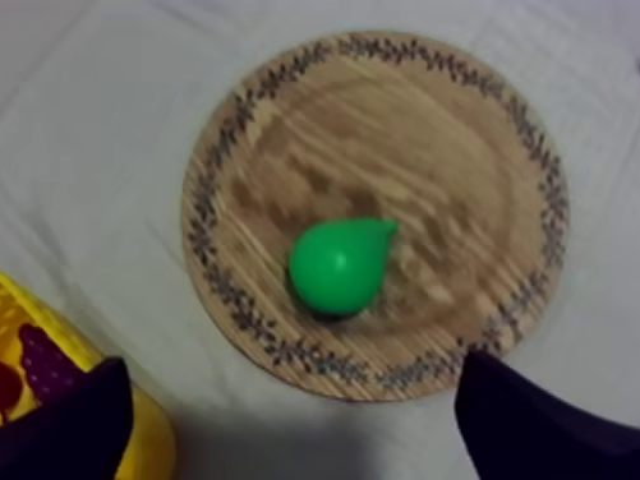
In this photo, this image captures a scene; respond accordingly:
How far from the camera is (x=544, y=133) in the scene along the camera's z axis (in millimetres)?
397

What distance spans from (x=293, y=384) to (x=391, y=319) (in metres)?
0.094

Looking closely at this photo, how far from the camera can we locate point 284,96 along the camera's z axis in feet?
1.436

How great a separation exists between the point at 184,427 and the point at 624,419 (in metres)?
0.380

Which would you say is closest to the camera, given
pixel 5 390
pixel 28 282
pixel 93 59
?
pixel 5 390

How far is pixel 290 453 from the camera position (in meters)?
0.375

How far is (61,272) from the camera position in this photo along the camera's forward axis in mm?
425

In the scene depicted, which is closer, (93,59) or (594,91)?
(594,91)

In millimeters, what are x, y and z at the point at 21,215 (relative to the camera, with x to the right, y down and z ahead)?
(-308, -27, 444)

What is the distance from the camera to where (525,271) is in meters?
0.378

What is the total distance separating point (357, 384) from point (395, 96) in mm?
249

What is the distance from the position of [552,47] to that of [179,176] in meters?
0.381

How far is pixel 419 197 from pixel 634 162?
215 mm

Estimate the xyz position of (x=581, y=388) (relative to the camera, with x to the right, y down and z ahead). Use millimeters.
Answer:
(220, 122, 357)

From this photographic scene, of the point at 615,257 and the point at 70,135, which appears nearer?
the point at 615,257

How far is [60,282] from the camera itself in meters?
0.424

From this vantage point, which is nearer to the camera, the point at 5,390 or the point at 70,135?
the point at 5,390

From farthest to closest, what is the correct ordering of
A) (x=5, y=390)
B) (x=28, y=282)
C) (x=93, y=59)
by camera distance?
(x=93, y=59) > (x=28, y=282) > (x=5, y=390)

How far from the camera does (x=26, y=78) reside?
45.8 cm

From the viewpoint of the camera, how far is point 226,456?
379 mm

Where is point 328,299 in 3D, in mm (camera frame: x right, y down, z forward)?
(6, 42, 352)

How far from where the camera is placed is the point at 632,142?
39.3 cm

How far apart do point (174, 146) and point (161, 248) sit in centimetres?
9.9
